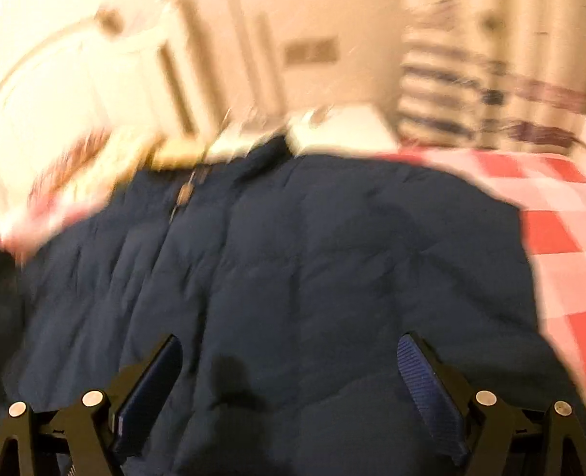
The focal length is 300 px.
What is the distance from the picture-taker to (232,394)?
111mm

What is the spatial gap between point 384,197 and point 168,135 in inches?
40.30

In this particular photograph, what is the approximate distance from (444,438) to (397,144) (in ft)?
2.30

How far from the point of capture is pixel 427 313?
0.12 meters

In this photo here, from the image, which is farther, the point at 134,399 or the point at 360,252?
the point at 360,252

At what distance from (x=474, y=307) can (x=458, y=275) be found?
0.74 inches

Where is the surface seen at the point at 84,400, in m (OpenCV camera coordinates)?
(-0.057, 0.043, 0.058)

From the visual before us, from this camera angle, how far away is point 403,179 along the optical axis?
21.3 centimetres

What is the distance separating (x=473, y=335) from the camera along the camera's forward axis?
10.7 cm

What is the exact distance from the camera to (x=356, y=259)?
149mm

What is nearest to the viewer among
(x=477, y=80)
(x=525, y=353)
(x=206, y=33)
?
(x=525, y=353)

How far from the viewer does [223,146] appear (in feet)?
2.75

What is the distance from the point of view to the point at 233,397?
0.11 meters

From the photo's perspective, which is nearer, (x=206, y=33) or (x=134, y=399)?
(x=134, y=399)

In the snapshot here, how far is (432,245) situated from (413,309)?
40mm

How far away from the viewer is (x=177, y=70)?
0.84 metres

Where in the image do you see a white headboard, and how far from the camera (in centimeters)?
[106, 74], 82.2 centimeters

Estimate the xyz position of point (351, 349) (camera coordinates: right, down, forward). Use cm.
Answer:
(2.5, 4.7, 11.7)

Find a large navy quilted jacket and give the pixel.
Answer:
(290,277)
